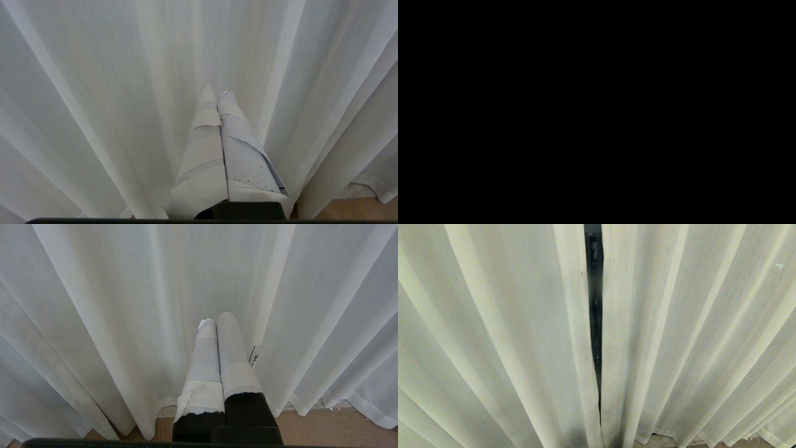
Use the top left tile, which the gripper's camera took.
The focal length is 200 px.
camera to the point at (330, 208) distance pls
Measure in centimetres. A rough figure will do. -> 86 cm.
